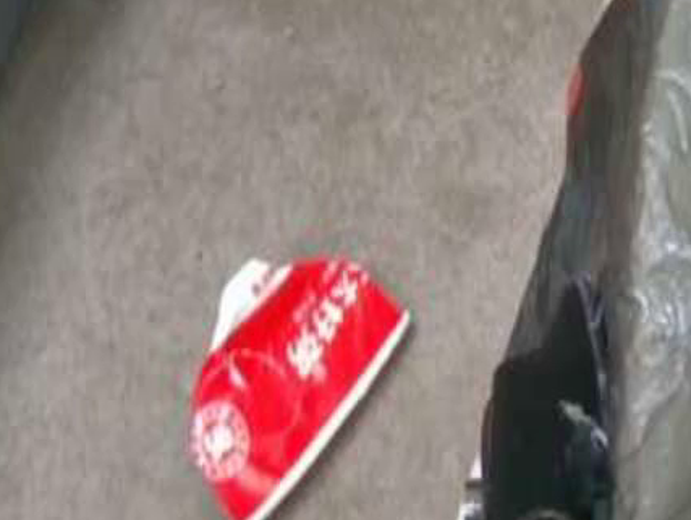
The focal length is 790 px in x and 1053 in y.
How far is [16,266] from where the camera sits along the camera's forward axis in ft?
2.431

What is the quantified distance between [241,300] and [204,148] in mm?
227

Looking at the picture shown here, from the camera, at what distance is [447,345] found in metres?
0.597

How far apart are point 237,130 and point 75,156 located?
150 mm

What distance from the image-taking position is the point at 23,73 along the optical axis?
2.864 ft

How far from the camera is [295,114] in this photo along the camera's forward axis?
0.760 meters

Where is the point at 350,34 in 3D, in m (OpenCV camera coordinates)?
(0.009, -0.163, 0.798)

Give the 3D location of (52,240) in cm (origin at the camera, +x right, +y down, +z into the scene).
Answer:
(-24.5, -1.0, 74.8)

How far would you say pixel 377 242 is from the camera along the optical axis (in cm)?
66.5

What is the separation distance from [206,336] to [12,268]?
19.3cm

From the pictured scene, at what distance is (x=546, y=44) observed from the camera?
735 mm

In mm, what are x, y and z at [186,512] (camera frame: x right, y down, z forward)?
(-109, 135, 583)

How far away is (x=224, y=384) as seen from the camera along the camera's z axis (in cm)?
55.5

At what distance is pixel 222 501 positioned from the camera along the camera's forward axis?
539 millimetres

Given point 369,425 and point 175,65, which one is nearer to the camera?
point 369,425

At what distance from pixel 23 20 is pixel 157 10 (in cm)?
13.8

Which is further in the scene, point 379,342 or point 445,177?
point 445,177

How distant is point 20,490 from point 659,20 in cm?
60.5

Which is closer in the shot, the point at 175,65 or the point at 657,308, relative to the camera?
the point at 657,308

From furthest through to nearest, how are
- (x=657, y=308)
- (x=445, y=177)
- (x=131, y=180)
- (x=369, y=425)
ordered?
(x=131, y=180), (x=445, y=177), (x=369, y=425), (x=657, y=308)

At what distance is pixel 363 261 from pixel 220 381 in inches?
6.08

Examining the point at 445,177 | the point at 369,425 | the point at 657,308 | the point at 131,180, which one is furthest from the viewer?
the point at 131,180

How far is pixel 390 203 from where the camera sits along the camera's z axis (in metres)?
0.681
